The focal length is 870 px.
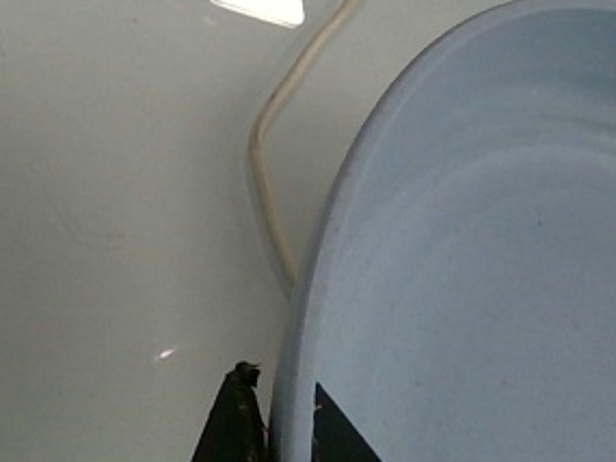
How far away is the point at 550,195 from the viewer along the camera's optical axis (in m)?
0.168

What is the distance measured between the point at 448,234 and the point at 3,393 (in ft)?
0.824

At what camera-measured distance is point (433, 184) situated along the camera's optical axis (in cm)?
14.9

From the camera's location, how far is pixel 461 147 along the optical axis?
15.4 cm

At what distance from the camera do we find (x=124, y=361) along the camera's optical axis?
383mm

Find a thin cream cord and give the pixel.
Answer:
[297, 70]

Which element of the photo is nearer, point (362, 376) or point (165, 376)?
point (362, 376)

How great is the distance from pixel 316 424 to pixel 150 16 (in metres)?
0.422

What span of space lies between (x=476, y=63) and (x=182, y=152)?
0.324 metres

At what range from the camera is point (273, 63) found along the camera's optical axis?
0.522 m

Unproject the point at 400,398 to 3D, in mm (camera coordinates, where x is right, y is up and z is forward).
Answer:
(13, -24, 130)

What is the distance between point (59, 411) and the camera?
0.354 meters

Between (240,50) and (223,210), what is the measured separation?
0.112 m

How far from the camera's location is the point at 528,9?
0.143 meters

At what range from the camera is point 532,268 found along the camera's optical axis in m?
0.160

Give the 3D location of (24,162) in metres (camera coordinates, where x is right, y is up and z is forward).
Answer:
(-0.132, 0.032, 0.388)

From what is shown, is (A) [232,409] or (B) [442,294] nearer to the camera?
(A) [232,409]

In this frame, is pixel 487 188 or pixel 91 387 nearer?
pixel 487 188
